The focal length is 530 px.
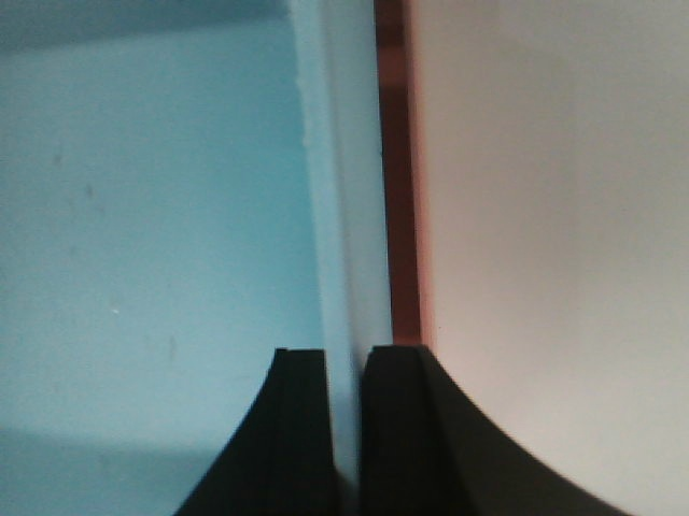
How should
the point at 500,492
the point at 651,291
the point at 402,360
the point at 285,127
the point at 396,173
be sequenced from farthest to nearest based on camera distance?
the point at 651,291, the point at 396,173, the point at 285,127, the point at 402,360, the point at 500,492

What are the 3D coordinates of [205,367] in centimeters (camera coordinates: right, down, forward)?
(-5.2, 4.8, 20.0)

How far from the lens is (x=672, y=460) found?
0.245m

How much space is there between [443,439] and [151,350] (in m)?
0.153

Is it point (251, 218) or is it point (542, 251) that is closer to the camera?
point (251, 218)

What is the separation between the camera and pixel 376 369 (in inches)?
3.79

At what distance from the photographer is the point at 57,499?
0.216m

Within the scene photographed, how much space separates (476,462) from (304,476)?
0.075 feet

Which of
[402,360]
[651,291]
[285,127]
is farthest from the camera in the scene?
[651,291]

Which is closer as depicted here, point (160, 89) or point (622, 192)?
point (160, 89)

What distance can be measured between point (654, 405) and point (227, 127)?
8.89 inches

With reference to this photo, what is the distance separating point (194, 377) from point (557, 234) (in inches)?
6.65

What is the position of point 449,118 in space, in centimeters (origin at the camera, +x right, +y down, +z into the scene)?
(4.6, -5.3, 23.3)

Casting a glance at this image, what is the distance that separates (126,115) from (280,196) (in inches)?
2.49

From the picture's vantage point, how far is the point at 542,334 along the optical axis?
25.8cm

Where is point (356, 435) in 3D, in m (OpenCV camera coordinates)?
(0.002, 0.029, 0.080)

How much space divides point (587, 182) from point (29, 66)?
0.768 ft

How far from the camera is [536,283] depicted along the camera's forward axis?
256 millimetres

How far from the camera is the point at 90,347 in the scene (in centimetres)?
20.7

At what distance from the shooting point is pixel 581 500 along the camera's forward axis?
63mm

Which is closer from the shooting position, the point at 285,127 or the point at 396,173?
the point at 285,127

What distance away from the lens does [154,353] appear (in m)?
0.202

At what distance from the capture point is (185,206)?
19.4 centimetres
